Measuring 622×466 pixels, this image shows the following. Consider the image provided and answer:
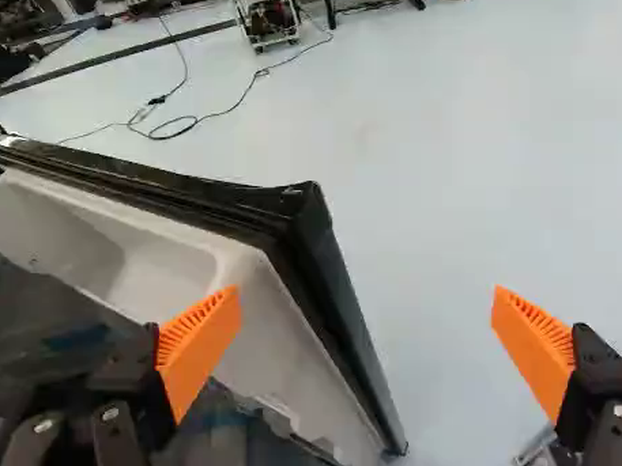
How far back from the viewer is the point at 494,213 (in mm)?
1135

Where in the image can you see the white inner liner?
(276, 337)

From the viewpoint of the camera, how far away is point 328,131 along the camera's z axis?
182.6cm

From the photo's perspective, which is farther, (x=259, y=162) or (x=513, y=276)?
(x=259, y=162)

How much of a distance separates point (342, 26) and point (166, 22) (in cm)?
287.2

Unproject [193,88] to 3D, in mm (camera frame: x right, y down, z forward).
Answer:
(-919, -1161, 2763)

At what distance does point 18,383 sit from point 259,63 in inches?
108.02

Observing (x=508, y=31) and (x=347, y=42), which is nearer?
(x=508, y=31)

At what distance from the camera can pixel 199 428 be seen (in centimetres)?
86.7

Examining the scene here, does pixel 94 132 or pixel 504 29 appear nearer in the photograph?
pixel 504 29

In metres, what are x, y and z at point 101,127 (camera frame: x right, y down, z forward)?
(-1.505, -0.781, 2.632)

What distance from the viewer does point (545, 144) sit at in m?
1.311

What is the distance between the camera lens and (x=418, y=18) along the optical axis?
108.12 inches

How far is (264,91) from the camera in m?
2.402

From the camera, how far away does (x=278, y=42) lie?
3.089m

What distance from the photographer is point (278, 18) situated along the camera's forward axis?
2884 millimetres

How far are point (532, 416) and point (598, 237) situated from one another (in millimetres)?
668

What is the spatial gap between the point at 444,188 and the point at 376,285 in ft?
1.813
